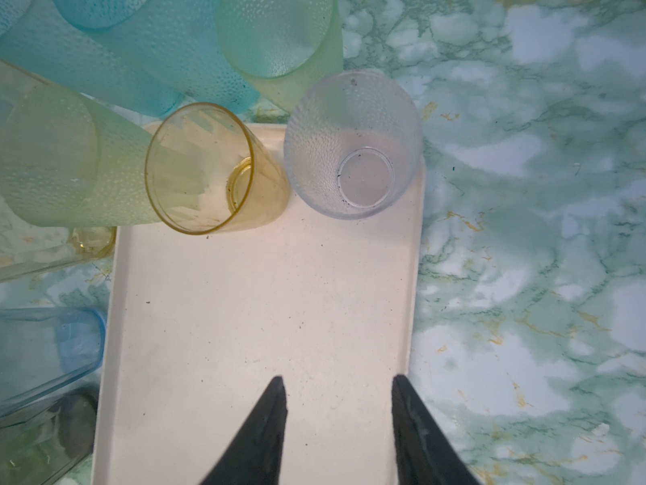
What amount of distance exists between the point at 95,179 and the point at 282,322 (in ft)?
0.505

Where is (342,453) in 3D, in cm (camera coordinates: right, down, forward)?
(1.6, 15.6, 21.9)

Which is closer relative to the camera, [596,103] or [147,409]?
[596,103]

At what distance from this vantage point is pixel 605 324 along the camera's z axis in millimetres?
178

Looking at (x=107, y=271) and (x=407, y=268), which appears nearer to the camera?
(x=407, y=268)

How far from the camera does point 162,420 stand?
26.1cm

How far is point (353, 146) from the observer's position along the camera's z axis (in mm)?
210

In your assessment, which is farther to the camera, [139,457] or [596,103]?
[139,457]

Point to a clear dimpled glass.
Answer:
(351, 142)

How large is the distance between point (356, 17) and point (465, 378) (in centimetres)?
28.4

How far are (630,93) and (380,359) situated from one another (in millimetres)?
251

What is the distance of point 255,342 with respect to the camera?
239 mm

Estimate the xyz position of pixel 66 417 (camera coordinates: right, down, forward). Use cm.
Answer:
(-22.9, 14.6, 25.9)

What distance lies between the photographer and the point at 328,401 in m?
0.222

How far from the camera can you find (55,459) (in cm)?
24.5

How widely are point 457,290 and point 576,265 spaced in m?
0.080

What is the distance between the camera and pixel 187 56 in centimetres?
16.6

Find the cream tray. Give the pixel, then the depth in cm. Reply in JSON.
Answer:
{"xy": [263, 303], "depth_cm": 23.7}

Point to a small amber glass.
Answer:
(205, 167)

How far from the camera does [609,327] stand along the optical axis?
178mm
